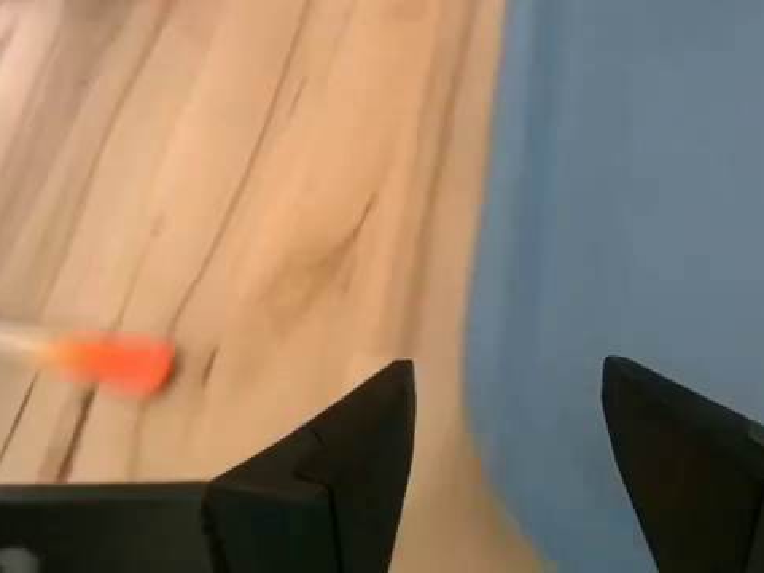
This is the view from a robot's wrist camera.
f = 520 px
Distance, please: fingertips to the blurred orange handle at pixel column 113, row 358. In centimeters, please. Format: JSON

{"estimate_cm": 13}

